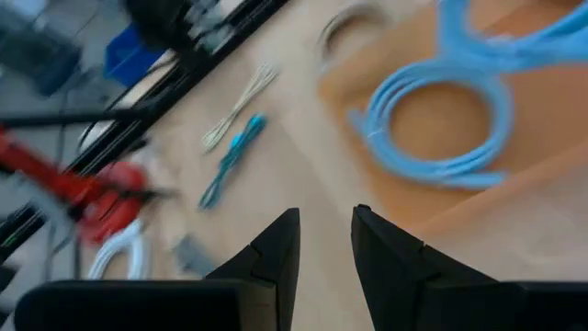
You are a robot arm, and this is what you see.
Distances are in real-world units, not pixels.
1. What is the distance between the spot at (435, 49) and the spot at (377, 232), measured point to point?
Somewhere around 33.3 cm.
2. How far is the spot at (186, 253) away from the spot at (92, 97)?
They're about 312.4 cm apart.
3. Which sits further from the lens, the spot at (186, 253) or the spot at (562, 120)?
The spot at (186, 253), I'd say.
